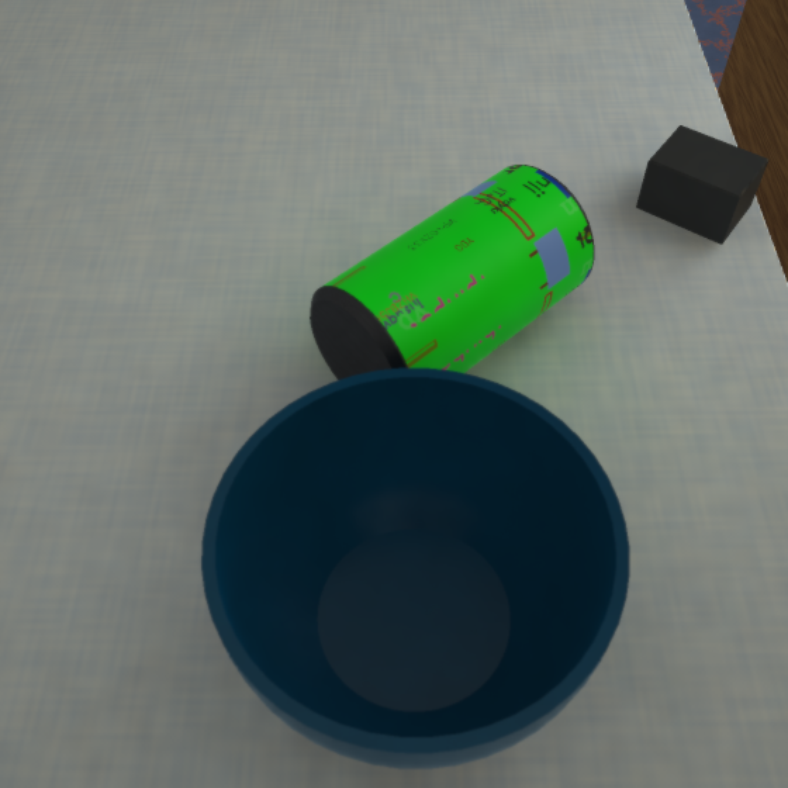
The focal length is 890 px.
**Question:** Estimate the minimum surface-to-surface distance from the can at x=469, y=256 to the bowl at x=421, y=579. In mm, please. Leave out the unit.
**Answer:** 18

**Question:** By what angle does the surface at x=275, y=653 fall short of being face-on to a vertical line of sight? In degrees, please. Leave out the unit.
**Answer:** 59

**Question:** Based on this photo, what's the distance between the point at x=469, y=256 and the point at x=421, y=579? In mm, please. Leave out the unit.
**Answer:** 133

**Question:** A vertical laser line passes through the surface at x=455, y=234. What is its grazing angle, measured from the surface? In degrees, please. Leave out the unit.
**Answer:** 88

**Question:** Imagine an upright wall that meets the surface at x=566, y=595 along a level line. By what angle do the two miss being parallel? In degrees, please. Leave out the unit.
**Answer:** 29

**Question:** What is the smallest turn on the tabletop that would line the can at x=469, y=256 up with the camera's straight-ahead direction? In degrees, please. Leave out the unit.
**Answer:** 48

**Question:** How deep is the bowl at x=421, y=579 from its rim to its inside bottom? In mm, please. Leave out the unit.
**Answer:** 64

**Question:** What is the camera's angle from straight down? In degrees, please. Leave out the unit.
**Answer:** 37

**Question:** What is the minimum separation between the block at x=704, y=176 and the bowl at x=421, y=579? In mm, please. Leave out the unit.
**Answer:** 196

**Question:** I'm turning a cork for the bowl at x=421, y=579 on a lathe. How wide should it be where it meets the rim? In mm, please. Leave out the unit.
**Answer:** 128

